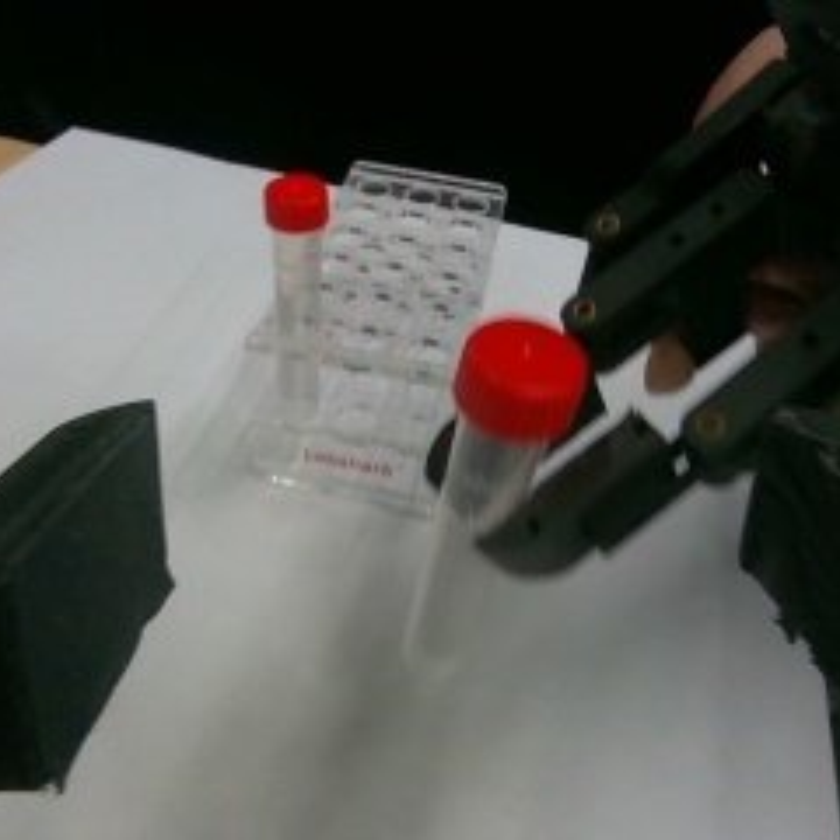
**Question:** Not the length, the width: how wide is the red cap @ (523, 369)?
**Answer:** about 2.1 centimeters

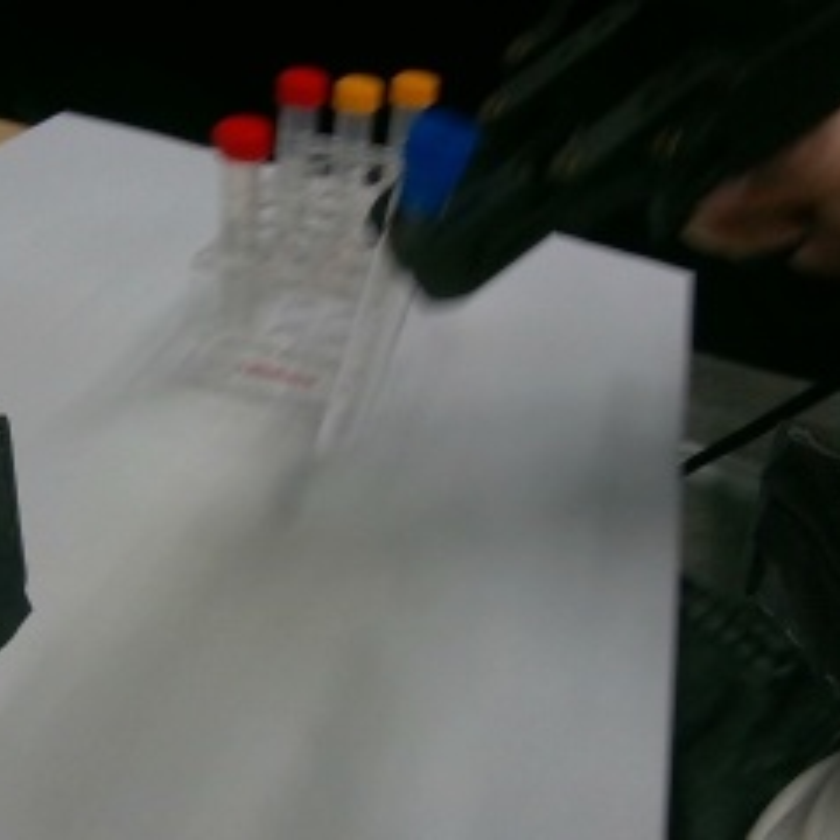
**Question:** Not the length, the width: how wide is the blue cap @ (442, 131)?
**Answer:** about 1.5 centimeters

